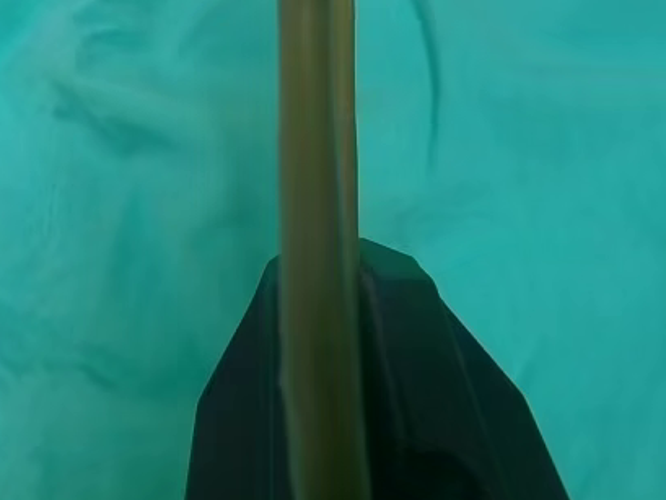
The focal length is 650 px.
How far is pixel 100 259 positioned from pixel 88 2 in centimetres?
6.8

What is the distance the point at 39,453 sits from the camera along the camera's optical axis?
124mm

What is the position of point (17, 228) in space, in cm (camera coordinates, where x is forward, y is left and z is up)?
(14.5, 7.4, 0.5)

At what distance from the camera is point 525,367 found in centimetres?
12.5

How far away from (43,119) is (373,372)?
12.0cm

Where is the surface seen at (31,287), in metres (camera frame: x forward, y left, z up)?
(0.139, 0.067, -0.008)

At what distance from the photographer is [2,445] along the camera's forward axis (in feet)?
0.419

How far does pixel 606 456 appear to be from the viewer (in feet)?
0.395

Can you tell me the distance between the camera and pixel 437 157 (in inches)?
5.15

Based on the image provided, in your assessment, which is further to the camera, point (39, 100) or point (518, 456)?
point (39, 100)

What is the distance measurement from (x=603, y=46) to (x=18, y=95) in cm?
14.2

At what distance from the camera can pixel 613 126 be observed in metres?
0.138

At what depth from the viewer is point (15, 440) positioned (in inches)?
5.01

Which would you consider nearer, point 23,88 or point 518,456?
point 518,456

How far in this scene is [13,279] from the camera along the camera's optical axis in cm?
14.1

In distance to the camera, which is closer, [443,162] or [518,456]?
[518,456]

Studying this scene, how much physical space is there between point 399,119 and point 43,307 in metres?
0.086

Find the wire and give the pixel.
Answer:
[315, 105]
